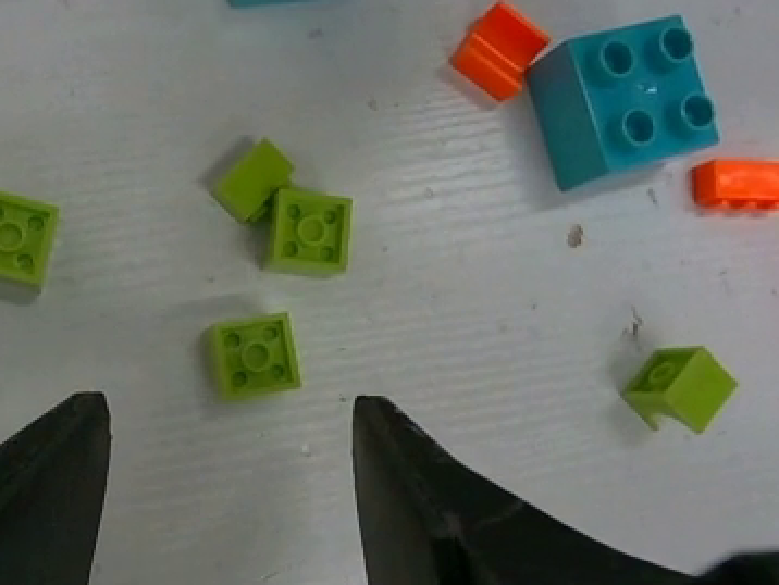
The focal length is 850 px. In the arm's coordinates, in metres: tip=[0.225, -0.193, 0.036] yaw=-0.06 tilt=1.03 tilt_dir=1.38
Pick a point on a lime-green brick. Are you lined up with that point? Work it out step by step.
Lime-green brick: at (253, 355)
Going straight down, the gripper lands at: (215, 417)
Gap right in the picture ≈ 0.006 m
Gap up in the picture ≈ 0.012 m
Picture right, in the arm's axes = (cos(yaw), sin(yaw)) = (cos(-0.06), sin(-0.06)) = (0.998, -0.060)
Picture up, in the arm's axes = (-sin(yaw), cos(yaw)) = (0.060, 0.998)
Move = gap right × picture right + gap up × picture up = 0.006 × (0.998, -0.060) + 0.012 × (0.060, 0.998) = (0.007, 0.012) m
New position = tip + move = (0.225, -0.193) + (0.007, 0.012) = (0.232, -0.181) m
Length of the move = √(0.007² + 0.012²) = 0.014 m
Lined up (within 0.02 m)? 0.014 < 0.02, so yes
